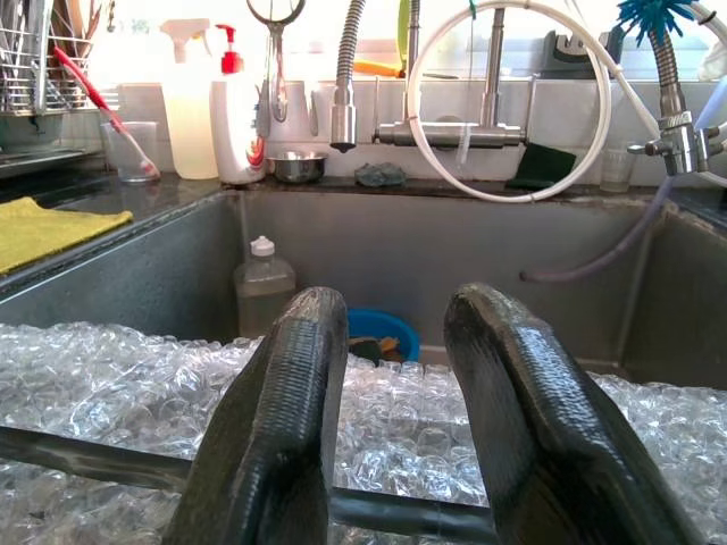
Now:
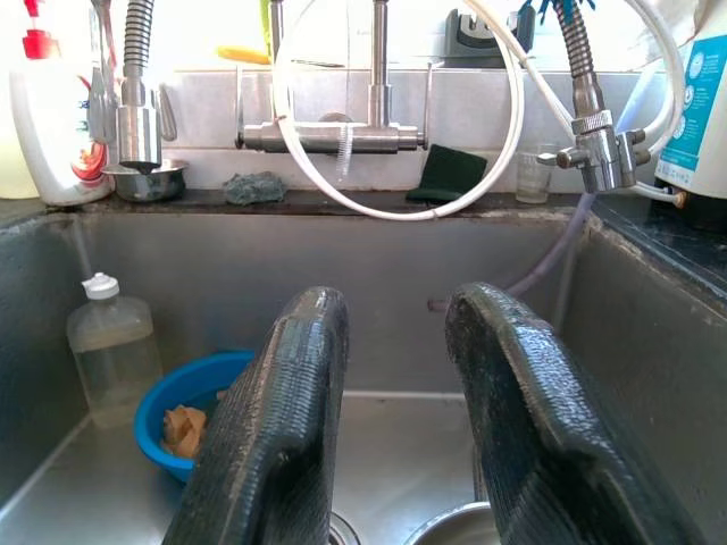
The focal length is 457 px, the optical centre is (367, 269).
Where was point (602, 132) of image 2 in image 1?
[683, 128]
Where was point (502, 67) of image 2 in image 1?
[593, 78]
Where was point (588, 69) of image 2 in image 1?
[674, 80]
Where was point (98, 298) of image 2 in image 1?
[260, 255]
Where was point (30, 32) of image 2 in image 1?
[227, 53]
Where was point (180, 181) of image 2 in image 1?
[321, 168]
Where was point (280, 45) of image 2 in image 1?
[414, 62]
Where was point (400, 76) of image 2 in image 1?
[505, 86]
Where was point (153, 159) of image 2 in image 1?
[353, 141]
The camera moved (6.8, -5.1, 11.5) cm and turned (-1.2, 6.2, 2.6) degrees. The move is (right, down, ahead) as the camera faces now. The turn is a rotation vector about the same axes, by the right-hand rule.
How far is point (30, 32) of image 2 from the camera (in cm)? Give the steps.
Same point in image 1: (227, 53)
Lens distortion: small
With the camera's turn undone = (227, 53) rotated by (1.2, -6.2, -2.6) degrees = (158, 40)
Parallax in x = 158 - 30 = 128 px
Pixels from centre = 158 - 367 = -209 px
Depth = (focal length * move right - pixels from centre * move ahead) / parallax = (457 * 6.8 - (-209) * 11.5) / 128 = (3107.6 - (-2403.5)) / 128 = 5511.1 / 128 = 43.1 cm
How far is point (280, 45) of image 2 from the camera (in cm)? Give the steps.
Same point in image 1: (414, 62)
Lens distortion: small
With the camera's turn undone = (414, 62) rotated by (1.2, -6.2, -2.6) degrees = (355, 50)
Parallax in x = 355 - 280 = 75 px
Pixels from centre = 355 - 367 = -12 px
Depth = (focal length * move right - pixels from centre * move ahead) / parallax = (457 * 6.8 - (-12) * 11.5) / 75 = (3107.6 - (-138)) / 75 = 3245.6 / 75 = 43.3 cm
